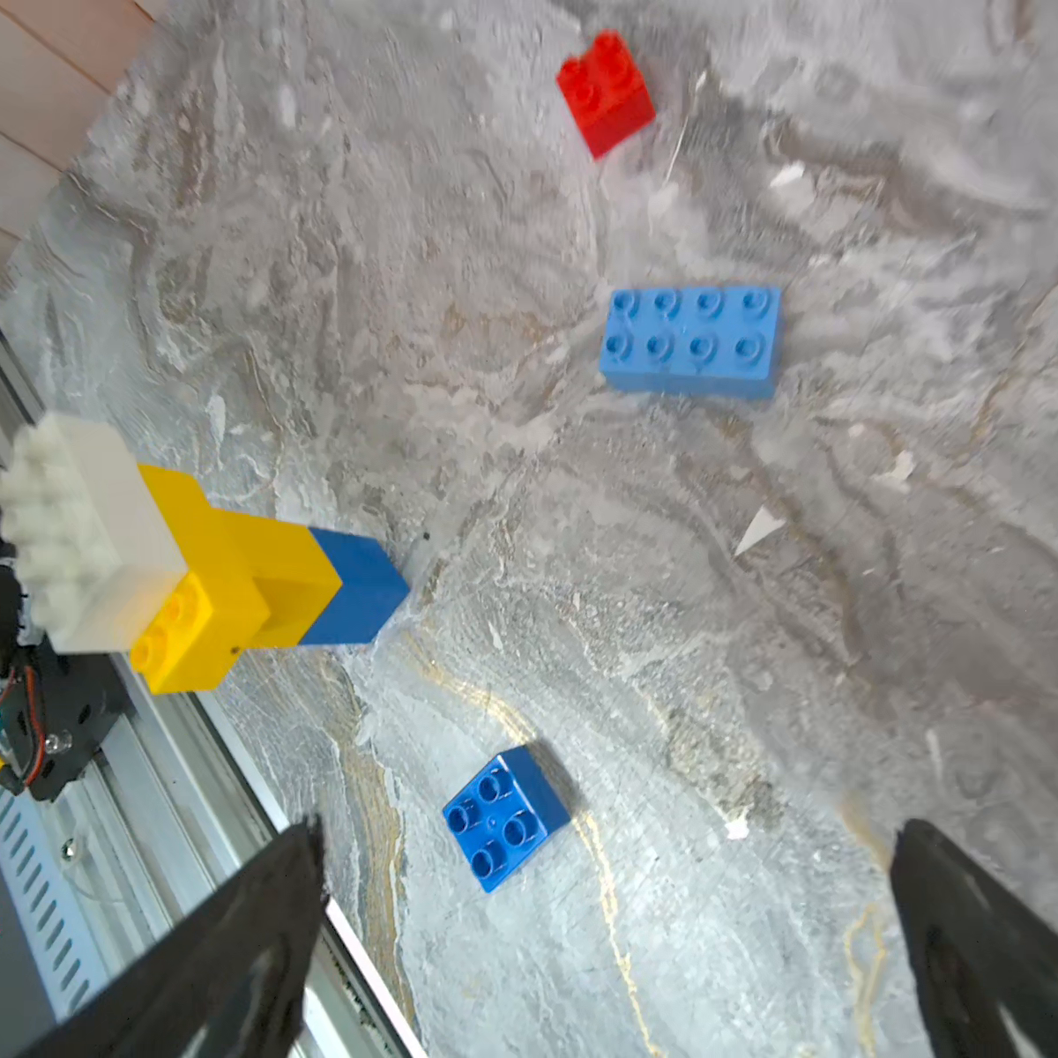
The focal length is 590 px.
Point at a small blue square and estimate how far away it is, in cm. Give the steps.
Location: (504, 818)
Endpoints: (473, 777), (538, 849)
Size in pixels = sqrt((538 - 473)^2 + (849 - 777)^2) = 97 px
True size ≈ 3.3 cm
Distance from the camera = focal length * true size / size in pixels = 590 * 3.3 / 97 = 20.1 cm
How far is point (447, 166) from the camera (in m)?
0.303
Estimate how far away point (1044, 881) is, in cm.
17.0
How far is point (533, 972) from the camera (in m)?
0.216
